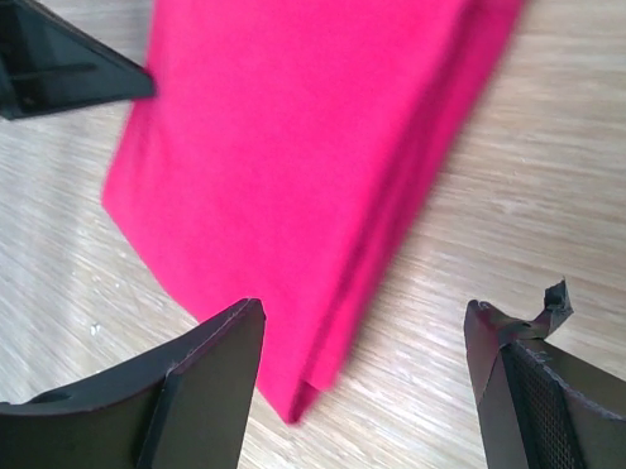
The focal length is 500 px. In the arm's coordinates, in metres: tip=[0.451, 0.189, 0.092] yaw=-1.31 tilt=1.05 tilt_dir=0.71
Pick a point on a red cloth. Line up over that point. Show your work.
Red cloth: pixel (323, 75)
Going straight down, the gripper lands at: (471, 302)
Offset right in the image ≈ -0.068 m
Offset up in the image ≈ 0.106 m
Image right, in the arm's axes = (cos(yaw), sin(yaw)) = (cos(-1.31), sin(-1.31)) = (0.258, -0.966)
Image up, in the arm's axes = (-sin(yaw), cos(yaw)) = (0.966, 0.258)
Move = offset right × image right + offset up × image up = -0.068 × (0.258, -0.966) + 0.106 × (0.966, 0.258) = (0.085, 0.093) m
Target = tip + move = (0.451, 0.189) + (0.085, 0.093) = (0.536, 0.282) m
Length of the move = √(0.085² + 0.093²) = 0.126 m
Lined up before the move (within 0.02 m)? 0.126 ≥ 0.02, so no
